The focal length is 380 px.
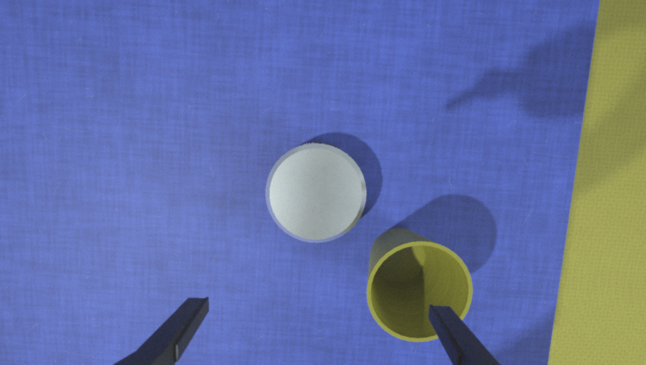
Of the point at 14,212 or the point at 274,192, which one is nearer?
the point at 274,192

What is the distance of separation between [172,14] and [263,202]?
18.3 centimetres

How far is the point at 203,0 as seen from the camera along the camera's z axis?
0.33m

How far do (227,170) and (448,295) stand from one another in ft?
0.71

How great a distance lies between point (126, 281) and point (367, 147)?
262 millimetres

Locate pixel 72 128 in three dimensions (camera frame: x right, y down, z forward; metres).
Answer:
(-0.227, -0.049, 0.346)

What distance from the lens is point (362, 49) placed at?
33.5 cm

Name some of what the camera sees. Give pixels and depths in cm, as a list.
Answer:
- can (315, 192): 31.7 cm
- cup (414, 284): 34.9 cm

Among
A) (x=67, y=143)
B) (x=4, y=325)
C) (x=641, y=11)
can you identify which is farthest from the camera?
(x=641, y=11)

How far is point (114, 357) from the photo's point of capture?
37.6 centimetres

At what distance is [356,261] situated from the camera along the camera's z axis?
361 mm

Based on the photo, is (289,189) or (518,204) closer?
(289,189)

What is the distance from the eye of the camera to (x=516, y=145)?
0.34m

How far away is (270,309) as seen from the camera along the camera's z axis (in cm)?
36.8

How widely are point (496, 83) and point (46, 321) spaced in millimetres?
479

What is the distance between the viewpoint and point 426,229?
0.36m

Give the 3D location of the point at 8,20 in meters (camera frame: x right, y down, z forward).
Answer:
(-0.275, -0.142, 0.334)

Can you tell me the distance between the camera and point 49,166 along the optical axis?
351 millimetres
